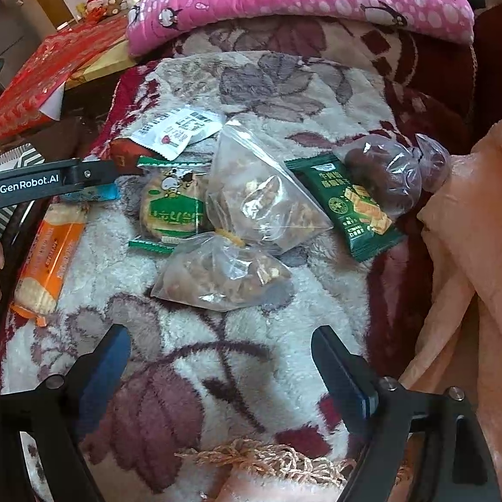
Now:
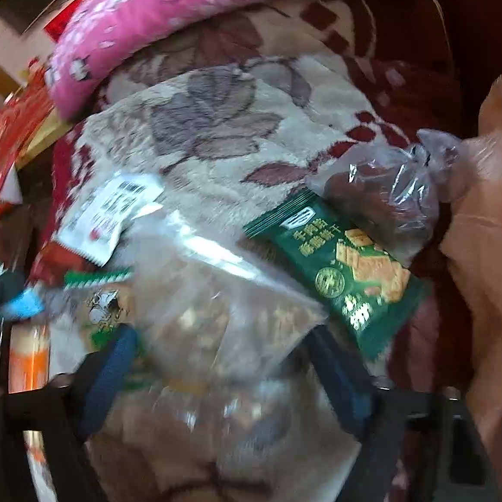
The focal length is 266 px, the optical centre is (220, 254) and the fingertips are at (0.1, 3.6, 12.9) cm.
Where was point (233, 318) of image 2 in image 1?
[279, 196]
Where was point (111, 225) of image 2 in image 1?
[182, 136]
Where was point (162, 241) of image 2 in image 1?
[241, 143]
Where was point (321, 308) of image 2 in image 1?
[328, 220]
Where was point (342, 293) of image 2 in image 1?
[345, 214]
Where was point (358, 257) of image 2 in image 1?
[359, 200]
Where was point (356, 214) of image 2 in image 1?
[362, 177]
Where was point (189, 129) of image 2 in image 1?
[251, 93]
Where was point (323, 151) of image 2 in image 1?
[349, 136]
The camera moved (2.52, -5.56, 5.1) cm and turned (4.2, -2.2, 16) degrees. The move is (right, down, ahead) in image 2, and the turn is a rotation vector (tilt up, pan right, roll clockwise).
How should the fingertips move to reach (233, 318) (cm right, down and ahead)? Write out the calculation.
In image 1: (279, 196)
Lens distortion: small
Without the rotation = (279, 196) rotated by (-4.2, 2.2, -16) degrees = (273, 200)
Disparity in y = 200 − 318 = -118 px
Pixels from centre = 200 − 254 = -54 px
Depth = (focal length × move down − pixels from centre × move ahead) ÷ disparity = (266 × (-5.56) − (-54) × 5.1) ÷ (-118) = (-1478.96 − (-275.4)) ÷ (-118) = -1203.56 ÷ (-118) = 10.2 cm
Right of the camera = (x − centre x) × depth ÷ focal length = (233 − 220) × 10.2 ÷ 266 = 0.5 cm
Down from the camera = (y − centre y) × depth ÷ focal length = (318 − 254) × 10.2 ÷ 266 = 2.5 cm
Offset = (right, down, depth) − fingertips = (0.5, 2.5, 10.2) − (0.1, 3.6, 12.9) = (0.4, -1.1, -2.7) cm
If I closed now, would that point be between the fingertips? no
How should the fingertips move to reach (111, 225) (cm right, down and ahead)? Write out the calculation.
In image 1: (182, 136)
Lens distortion: small
Without the rotation = (182, 136) rotated by (-4.2, 2.2, -16) degrees = (166, 172)
Disparity in x = 166 − 111 = 55 px
Pixels from centre = 166 − 220 = -54 px
Depth = (focal length × move right − pixels from centre × move ahead) ÷ disparity = (266 × 2.52 − (-54) × 5.1) ÷ 55 = (670.32 − (-275.4)) ÷ 55 = 945.72 ÷ 55 = 17.2 cm
Right of the camera ≈ -7.5 cm
Down from the camera ≈ -2.1 cm
Offset = (right, down, depth) − fingertips = (-7.5, -2.1, 17.2) − (0.1, 3.6, 12.9) = (-7.6, -5.7, 4.3) cm
If I closed now, would that point be between the fingertips? no
